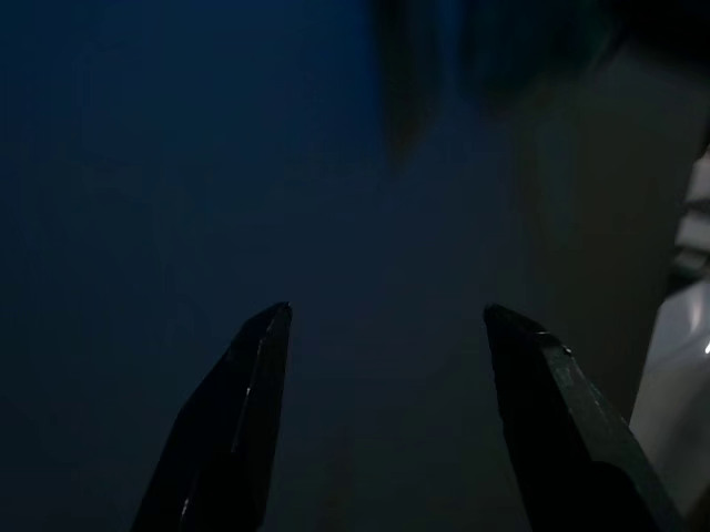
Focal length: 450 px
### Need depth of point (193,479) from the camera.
The depth is 6.2 centimeters.

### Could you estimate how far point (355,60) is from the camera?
Roughly 23.9 centimeters from the viewpoint.

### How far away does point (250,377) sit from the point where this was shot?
That's 7.9 centimeters.

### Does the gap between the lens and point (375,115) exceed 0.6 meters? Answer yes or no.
No.

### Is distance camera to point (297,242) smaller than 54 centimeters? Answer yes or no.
Yes.

